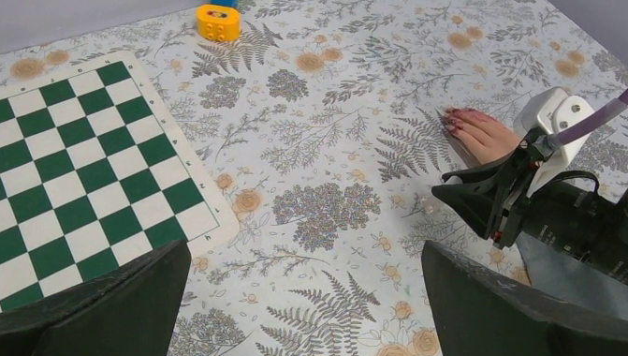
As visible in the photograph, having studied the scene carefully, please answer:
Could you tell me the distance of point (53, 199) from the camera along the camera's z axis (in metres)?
0.442

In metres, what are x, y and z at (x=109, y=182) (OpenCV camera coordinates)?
(-0.237, 0.005, 0.461)

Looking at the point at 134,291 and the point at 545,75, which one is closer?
the point at 134,291

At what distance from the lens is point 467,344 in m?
0.104

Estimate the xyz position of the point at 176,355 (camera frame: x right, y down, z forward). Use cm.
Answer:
(-13.2, 17.0, 37.3)

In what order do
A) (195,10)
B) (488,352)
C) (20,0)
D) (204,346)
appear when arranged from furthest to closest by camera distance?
1. (195,10)
2. (20,0)
3. (204,346)
4. (488,352)

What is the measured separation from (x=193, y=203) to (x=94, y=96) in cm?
21.1

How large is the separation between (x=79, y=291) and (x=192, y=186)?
389mm

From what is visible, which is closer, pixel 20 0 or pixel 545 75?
pixel 20 0

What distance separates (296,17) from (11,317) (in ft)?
2.137

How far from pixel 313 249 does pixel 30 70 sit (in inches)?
17.74

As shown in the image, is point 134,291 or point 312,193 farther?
point 312,193

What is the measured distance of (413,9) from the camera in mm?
708

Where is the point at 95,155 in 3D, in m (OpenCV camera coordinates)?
(-0.262, -0.026, 0.478)

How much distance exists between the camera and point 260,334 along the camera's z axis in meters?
0.392

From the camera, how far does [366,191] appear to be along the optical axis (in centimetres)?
49.8

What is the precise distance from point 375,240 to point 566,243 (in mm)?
191

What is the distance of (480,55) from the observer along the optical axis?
663mm

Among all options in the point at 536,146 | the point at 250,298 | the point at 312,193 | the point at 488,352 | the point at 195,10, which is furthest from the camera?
the point at 195,10

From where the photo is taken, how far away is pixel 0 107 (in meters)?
0.499

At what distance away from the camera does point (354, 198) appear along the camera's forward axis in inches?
19.32

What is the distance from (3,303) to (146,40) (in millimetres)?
391

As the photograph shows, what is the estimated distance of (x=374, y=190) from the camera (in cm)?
50.0
